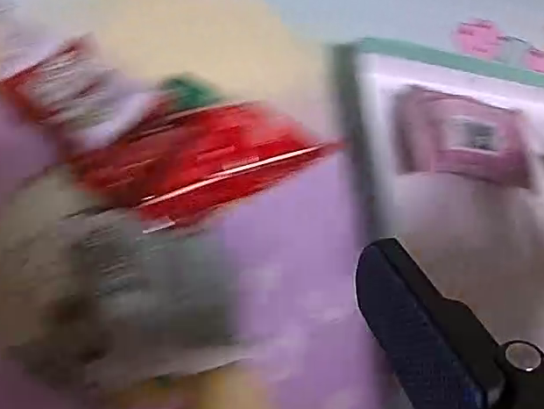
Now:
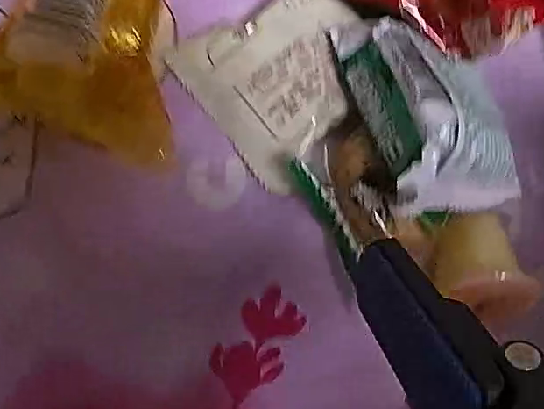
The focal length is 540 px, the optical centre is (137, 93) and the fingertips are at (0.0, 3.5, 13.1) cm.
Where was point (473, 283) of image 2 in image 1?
out of view
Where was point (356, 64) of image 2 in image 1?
[83, 251]
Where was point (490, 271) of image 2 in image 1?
out of view
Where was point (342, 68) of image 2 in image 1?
[76, 253]
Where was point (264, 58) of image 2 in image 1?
[14, 244]
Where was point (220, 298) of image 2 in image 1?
out of view
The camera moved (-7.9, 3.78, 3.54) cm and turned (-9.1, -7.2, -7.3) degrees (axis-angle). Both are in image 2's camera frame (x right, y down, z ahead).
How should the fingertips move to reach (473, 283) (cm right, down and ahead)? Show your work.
Match in image 1: out of view, so can't triangulate
Depth ≈ 14.7 cm
Right of the camera ≈ 11.2 cm
Down from the camera ≈ 6.4 cm
Offset = (right, down, depth) - fingertips = (11.2, 6.4, 14.7) - (0.0, 3.5, 13.1) = (11.2, 2.9, 1.6) cm
Would the fingertips close on that exact spot? no
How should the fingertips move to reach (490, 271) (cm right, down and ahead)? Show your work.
Match in image 1: out of view, so can't triangulate
Depth ≈ 14.9 cm
Right of the camera ≈ 12.1 cm
Down from the camera ≈ 6.1 cm
Offset = (right, down, depth) - fingertips = (12.1, 6.1, 14.9) - (0.0, 3.5, 13.1) = (12.1, 2.6, 1.8) cm
Would the fingertips close on that exact spot? no
